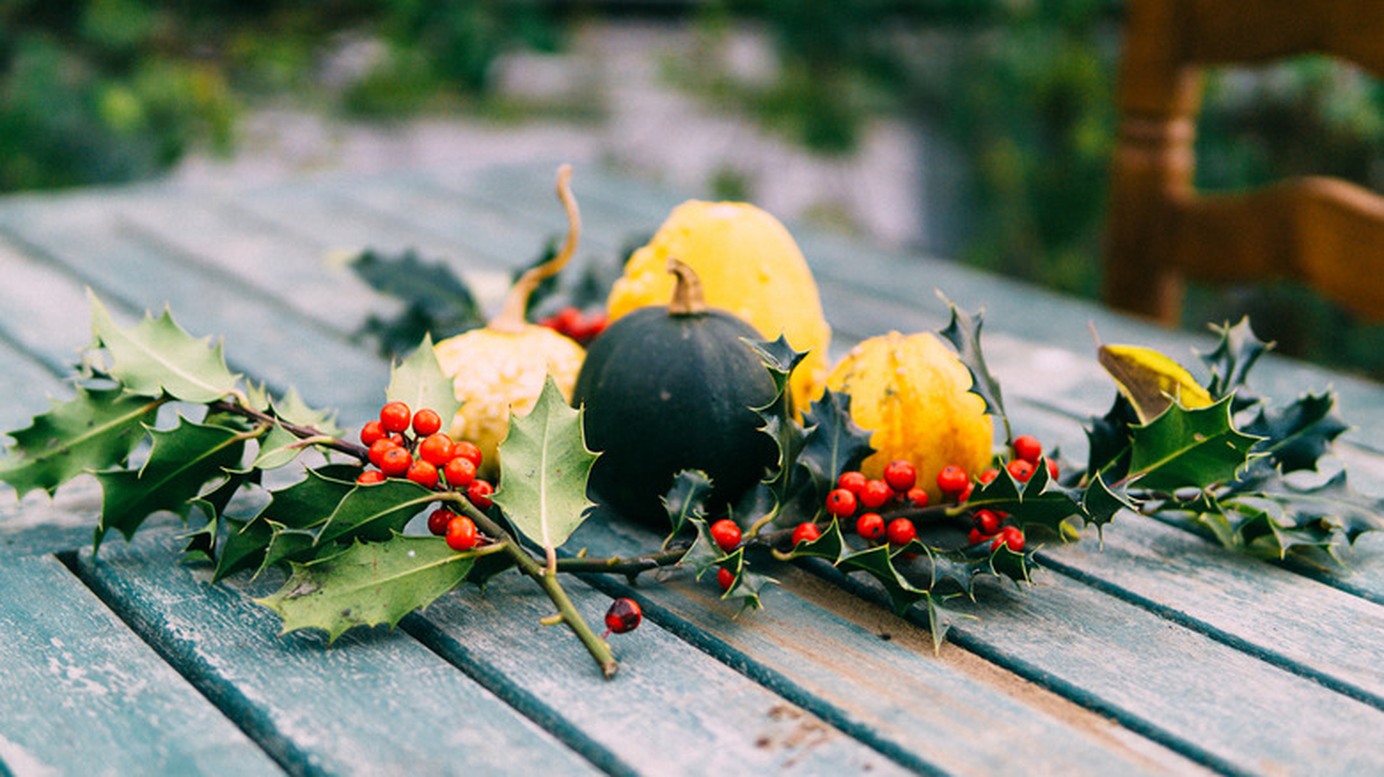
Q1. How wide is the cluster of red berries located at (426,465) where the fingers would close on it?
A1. Approximately 3.3 centimeters.

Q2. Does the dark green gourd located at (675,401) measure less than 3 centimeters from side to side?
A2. No.

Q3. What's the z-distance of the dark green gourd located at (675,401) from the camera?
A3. Approximately 56.2 centimeters.

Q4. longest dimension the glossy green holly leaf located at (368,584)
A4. Approximately 6.0 centimeters.

